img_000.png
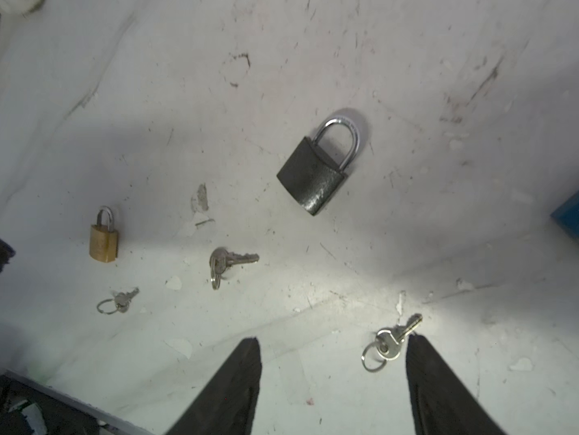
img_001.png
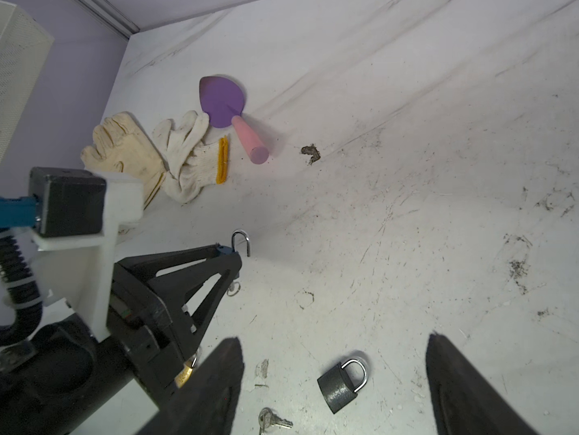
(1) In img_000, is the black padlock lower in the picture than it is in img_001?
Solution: no
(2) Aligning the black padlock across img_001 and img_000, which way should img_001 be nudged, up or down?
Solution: up
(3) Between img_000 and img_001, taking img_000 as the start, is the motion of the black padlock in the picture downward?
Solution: yes
